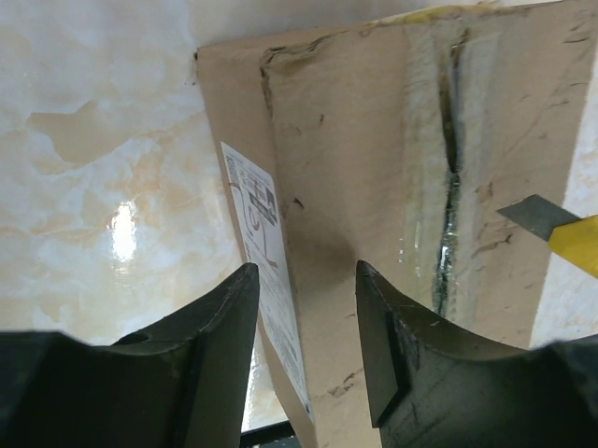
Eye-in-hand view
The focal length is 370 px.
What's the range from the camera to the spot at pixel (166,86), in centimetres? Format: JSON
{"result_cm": 18.8}
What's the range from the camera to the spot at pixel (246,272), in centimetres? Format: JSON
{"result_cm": 13.1}
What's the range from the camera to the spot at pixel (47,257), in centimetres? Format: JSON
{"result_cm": 19.5}
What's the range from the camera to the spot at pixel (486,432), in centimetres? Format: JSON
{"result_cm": 4.6}
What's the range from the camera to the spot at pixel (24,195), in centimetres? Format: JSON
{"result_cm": 18.0}
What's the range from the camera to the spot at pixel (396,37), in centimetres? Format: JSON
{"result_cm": 11.8}
